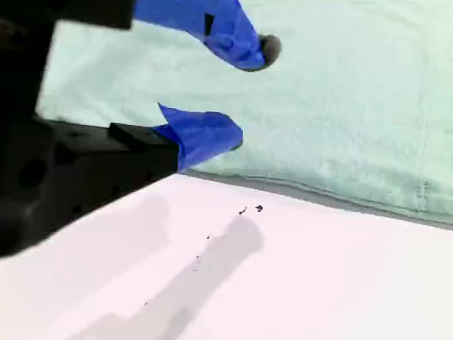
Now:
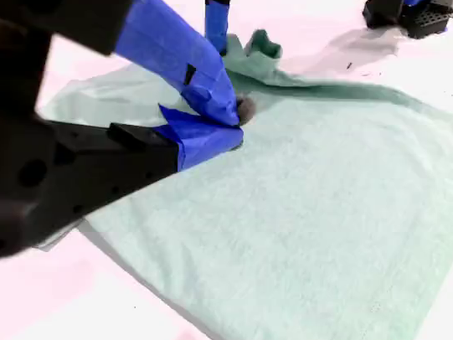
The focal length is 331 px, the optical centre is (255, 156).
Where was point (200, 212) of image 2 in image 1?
[210, 104]
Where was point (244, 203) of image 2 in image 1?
[253, 87]
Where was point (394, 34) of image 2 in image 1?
out of view
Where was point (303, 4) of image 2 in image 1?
out of view
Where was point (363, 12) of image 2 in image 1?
out of view
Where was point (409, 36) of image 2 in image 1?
out of view
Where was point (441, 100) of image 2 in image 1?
out of view
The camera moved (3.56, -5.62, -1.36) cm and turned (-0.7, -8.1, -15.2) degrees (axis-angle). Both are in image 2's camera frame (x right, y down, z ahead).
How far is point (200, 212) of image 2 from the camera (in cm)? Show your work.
Same point in image 1: (210, 104)
Lens distortion: small
Corrected for the turn = (210, 104) rotated by (0.7, 8.1, 15.2) degrees = (272, 96)
Parallax in y = 96 - 212 = -116 px
Pixels from centre = 96 - 156 = -60 px
Depth = (focal length * move down - pixels from centre * move ahead) / parallax = (331 * (-5.62) - (-60) * (-1.36)) / (-116) = (-1860.22 - 81.6) / (-116) = -1941.82 / (-116) = 16.7 cm
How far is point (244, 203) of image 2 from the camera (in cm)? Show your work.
Same point in image 1: (253, 87)
Lens distortion: small
Corrected for the turn = (253, 87) rotated by (0.7, 8.1, 15.2) degrees = (319, 90)
Parallax in y = 90 - 203 = -113 px
Pixels from centre = 90 - 156 = -66 px
Depth = (focal length * move down - pixels from centre * move ahead) / parallax = (331 * (-5.62) - (-66) * (-1.36)) / (-113) = (-1860.22 - 89.76) / (-113) = -1949.98 / (-113) = 17.3 cm
